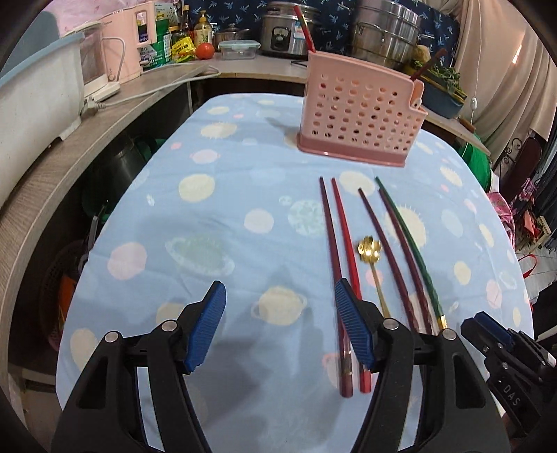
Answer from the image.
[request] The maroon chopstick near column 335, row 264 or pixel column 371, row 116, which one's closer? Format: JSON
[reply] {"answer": "maroon chopstick near column 335, row 264"}
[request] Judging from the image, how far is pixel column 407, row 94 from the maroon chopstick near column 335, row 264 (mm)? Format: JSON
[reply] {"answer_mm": 237}
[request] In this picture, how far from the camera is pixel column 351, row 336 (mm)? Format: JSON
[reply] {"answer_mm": 87}
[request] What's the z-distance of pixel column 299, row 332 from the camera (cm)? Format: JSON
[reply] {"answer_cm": 15.3}
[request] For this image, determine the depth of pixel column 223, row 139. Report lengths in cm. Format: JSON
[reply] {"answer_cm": 30.2}
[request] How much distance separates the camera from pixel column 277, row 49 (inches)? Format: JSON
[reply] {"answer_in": 23.7}
